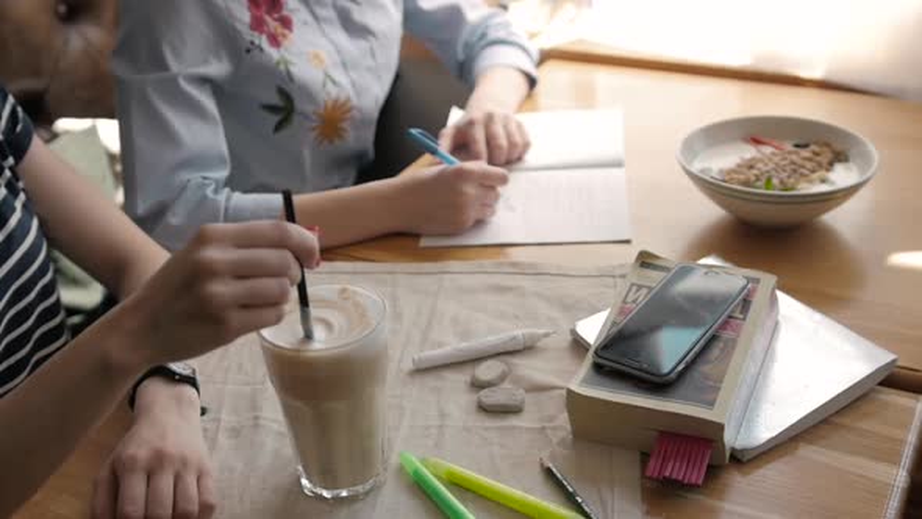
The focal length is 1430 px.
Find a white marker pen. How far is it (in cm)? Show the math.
Position in the image: (480, 347)
Endpoints: (413, 363), (553, 332)
Span in the image = sqrt((553 - 413)^2 + (363 - 332)^2) = 143 px
Physical span: about 11.3 cm
Distance = focal length * physical span / span in the image = 1430 * 11.3 / 143 = 113.0 cm
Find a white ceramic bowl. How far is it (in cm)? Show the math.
Position in the image: (774, 202)
Endpoints: (678, 163), (874, 174)
Span in the image = sqrt((874 - 678)^2 + (174 - 163)^2) = 196 px
Physical span: about 17.7 cm
Distance = focal length * physical span / span in the image = 1430 * 17.7 / 196 = 129.1 cm
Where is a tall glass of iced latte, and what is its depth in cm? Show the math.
Position in the image: (333, 390)
Endpoints: (328, 285), (338, 496)
Span in the image = sqrt((338 - 328)^2 + (496 - 285)^2) = 211 px
Physical span: about 14.6 cm
Distance = focal length * physical span / span in the image = 1430 * 14.6 / 211 = 98.9 cm
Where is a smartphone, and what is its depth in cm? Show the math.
Position in the image: (671, 322)
Endpoints: (611, 368), (735, 274)
Span in the image = sqrt((735 - 611)^2 + (368 - 274)^2) = 156 px
Physical span: about 11.4 cm
Distance = focal length * physical span / span in the image = 1430 * 11.4 / 156 = 104.5 cm
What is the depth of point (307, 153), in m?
1.534
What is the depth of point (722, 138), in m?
1.360
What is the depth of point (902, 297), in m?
1.168
